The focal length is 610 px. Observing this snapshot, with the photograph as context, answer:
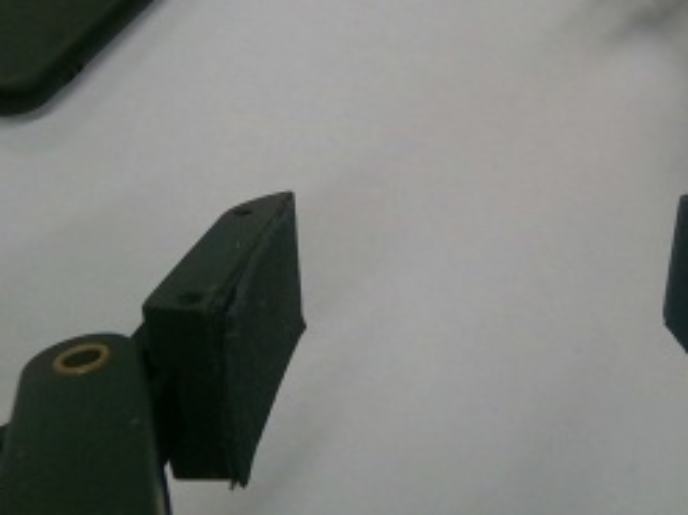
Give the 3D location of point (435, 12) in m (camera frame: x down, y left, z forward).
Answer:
(-0.105, -0.040, 0.251)

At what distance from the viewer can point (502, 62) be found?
251 millimetres

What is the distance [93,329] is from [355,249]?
74 millimetres

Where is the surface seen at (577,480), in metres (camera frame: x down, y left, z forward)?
(0.067, -0.071, 0.177)

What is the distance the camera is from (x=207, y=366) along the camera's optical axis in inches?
2.92

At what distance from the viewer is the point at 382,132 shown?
213 millimetres

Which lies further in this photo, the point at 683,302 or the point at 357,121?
the point at 357,121

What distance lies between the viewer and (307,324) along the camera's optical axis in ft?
0.570

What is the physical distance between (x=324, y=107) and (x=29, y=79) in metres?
0.086

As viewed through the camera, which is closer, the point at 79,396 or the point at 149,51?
the point at 79,396

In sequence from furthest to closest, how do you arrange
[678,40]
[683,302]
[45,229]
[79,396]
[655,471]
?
[678,40]
[655,471]
[45,229]
[683,302]
[79,396]

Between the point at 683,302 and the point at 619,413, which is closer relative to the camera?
the point at 683,302

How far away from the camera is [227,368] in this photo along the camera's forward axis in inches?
2.97

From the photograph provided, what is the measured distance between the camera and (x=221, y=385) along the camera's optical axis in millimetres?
75

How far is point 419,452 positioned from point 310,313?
0.161 feet

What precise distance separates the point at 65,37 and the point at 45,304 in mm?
78

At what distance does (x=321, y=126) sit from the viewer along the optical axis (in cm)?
20.6

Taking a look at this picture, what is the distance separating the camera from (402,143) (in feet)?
0.701

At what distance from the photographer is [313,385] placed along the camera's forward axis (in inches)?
6.56

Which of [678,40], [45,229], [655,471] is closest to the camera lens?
[45,229]

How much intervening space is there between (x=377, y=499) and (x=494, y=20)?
20.7 centimetres

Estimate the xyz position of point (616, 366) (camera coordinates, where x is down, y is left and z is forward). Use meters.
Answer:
(0.038, -0.095, 0.200)

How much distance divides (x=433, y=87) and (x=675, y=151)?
0.413ft
